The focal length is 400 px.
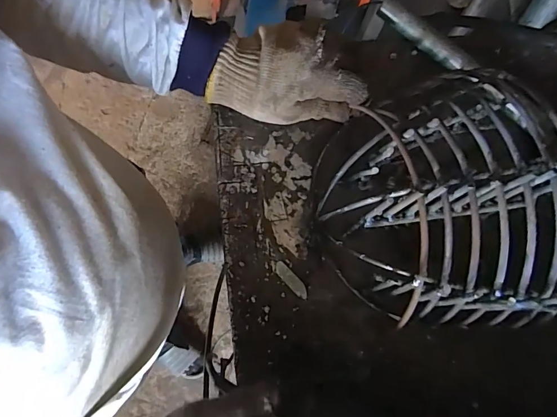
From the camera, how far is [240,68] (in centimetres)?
35.6

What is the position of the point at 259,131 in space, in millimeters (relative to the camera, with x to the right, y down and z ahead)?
(-20, -77, 405)

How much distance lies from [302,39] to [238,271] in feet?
0.70

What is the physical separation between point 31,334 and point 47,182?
0.288 ft

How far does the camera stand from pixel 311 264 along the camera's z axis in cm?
38.5

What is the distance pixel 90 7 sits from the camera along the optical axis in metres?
0.30

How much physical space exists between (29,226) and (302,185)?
24.5 cm

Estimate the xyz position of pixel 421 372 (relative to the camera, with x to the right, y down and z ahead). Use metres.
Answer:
(0.127, 0.146, 0.367)

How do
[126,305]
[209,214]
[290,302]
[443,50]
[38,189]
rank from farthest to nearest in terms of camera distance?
1. [209,214]
2. [443,50]
3. [290,302]
4. [126,305]
5. [38,189]

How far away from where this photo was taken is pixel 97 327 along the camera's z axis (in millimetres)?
250

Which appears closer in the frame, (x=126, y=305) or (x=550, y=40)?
(x=126, y=305)

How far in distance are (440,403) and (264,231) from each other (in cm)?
21.6

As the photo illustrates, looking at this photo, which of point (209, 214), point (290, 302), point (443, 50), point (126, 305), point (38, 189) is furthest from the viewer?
point (209, 214)

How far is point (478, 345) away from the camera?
385 mm

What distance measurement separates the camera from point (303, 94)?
35.8cm

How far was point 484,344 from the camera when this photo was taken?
0.39m

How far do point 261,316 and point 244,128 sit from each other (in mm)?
183

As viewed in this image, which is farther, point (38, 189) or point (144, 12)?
point (144, 12)

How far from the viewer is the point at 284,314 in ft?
1.21

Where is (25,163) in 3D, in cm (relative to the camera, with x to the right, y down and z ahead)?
(-14.8, -2.7, 22.9)

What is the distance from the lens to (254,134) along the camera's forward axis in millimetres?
403

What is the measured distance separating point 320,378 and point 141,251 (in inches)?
7.64
